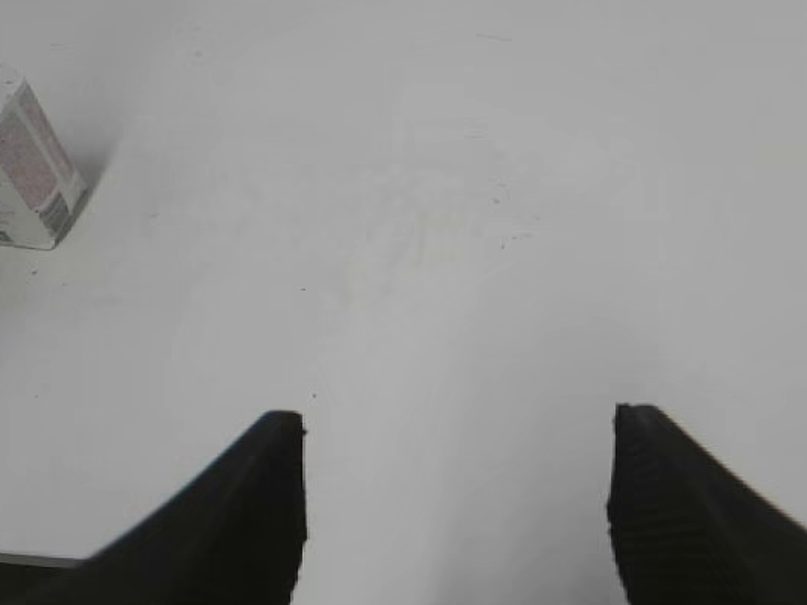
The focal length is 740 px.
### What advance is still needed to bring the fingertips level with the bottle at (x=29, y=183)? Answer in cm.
29.5 cm.

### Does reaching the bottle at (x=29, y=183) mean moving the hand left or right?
Left.

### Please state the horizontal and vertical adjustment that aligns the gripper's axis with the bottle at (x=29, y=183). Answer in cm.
22.1 cm left / 3.1 cm down.

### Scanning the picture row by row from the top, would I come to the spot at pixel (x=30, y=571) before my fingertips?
No.

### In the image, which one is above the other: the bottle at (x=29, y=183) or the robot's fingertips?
The bottle at (x=29, y=183).

